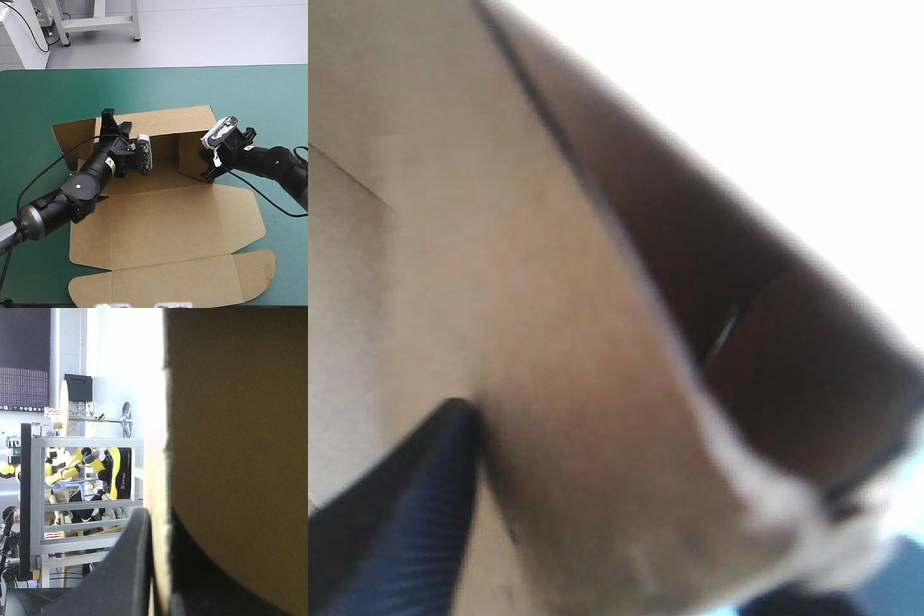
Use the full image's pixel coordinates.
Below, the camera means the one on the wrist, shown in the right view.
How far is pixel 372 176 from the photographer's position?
0.821ft

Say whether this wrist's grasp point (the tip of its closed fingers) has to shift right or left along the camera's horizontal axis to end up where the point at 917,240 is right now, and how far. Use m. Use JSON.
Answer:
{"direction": "right", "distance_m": 0.144}

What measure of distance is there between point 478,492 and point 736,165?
22.7cm

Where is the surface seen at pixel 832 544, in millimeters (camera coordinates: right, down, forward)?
(25, 27, 77)

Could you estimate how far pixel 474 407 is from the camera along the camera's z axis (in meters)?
0.12

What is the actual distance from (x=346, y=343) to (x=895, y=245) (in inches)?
9.47

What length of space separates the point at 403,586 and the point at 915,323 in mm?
257

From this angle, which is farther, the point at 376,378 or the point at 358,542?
the point at 376,378

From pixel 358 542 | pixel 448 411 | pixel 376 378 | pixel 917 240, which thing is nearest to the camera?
pixel 358 542

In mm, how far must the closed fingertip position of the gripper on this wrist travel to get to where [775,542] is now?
44

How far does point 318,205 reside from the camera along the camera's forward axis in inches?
10.01

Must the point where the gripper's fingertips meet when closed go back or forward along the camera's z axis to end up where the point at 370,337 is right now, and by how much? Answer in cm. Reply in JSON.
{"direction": "forward", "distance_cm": 11.1}

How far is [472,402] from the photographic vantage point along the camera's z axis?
0.12m

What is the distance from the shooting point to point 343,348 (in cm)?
23.1

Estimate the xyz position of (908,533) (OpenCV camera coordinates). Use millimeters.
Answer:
(106, 81, 241)

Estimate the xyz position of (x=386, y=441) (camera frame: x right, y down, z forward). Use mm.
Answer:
(-79, 46, 220)

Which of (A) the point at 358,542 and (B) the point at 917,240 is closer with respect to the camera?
(A) the point at 358,542

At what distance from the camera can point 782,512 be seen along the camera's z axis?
0.285ft

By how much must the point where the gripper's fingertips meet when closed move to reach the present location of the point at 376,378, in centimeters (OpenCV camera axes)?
(-8.3, -0.1, 10.5)

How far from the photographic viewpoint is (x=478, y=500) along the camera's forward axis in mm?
121

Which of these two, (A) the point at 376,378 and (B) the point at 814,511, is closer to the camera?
(B) the point at 814,511

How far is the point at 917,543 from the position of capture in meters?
0.24

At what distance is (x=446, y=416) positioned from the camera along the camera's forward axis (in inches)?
4.25

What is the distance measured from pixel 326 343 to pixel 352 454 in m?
0.04

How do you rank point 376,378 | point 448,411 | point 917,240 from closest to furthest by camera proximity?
point 448,411, point 376,378, point 917,240

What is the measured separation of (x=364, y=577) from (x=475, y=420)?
49 mm
